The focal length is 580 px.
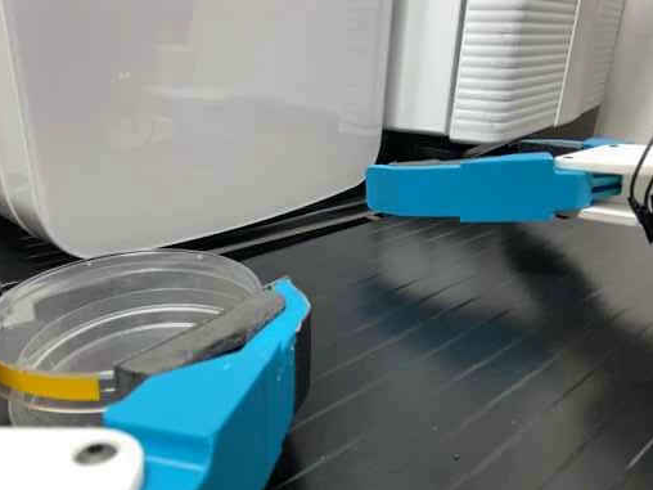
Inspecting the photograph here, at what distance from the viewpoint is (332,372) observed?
0.745ft

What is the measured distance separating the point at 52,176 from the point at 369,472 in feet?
0.60

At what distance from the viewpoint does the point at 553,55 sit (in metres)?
0.47

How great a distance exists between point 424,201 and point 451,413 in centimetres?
13.7

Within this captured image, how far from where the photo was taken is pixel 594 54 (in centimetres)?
56.6

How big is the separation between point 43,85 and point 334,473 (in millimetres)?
194

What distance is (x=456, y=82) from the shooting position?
43.7 cm

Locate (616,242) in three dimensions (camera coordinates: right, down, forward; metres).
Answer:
(0.183, -0.002, 0.380)

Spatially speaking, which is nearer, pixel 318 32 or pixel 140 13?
pixel 140 13

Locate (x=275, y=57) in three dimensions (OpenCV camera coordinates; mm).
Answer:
(-30, -109, 334)

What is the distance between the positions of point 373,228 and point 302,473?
228 mm

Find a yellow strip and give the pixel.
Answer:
(43, 385)

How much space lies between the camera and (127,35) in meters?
0.26

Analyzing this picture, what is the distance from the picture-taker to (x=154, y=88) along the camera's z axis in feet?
0.92

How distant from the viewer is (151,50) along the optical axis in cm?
27.2

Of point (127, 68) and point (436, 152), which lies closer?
point (127, 68)

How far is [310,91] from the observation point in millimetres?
367

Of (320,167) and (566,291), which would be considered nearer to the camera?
(566,291)
